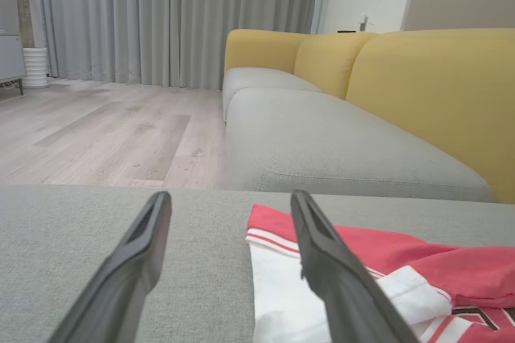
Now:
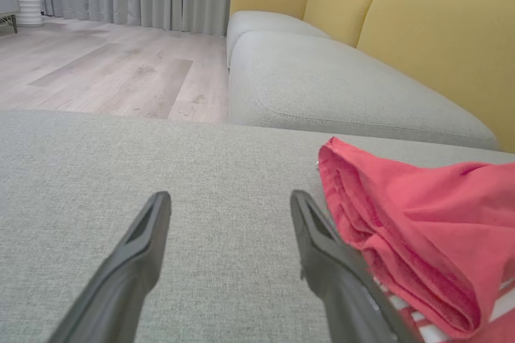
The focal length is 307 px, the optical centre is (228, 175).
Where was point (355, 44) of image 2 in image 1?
[345, 97]
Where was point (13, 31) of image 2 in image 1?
[19, 93]
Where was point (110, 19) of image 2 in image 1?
[112, 79]
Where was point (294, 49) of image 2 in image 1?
[286, 106]
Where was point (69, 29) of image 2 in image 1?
[73, 90]
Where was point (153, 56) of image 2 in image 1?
[153, 112]
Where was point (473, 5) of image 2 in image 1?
[451, 60]
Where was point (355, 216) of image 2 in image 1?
hidden
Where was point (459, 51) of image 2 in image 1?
[443, 102]
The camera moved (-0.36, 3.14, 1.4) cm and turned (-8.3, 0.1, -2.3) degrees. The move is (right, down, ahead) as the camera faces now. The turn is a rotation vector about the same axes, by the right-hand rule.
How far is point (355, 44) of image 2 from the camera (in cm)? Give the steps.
In image 1: (345, 97)
Lens distortion: small
Corrected for the turn = (345, 97) rotated by (8.3, -0.1, 2.3) degrees = (354, 53)
Shift in y = 53 - 44 = 9 px, too small to triangulate
Estimated depth ~ 153.2 cm
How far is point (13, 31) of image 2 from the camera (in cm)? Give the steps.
In image 1: (19, 93)
Lens distortion: too large to triangulate
Estimated depth ~ 242.6 cm
